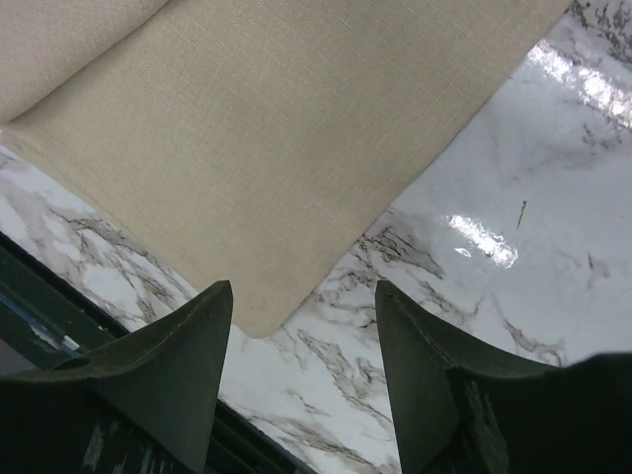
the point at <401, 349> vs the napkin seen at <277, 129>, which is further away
the napkin seen at <277, 129>
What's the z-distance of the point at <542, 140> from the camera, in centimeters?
15.8 centimetres
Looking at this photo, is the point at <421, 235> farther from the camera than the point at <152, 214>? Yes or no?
no
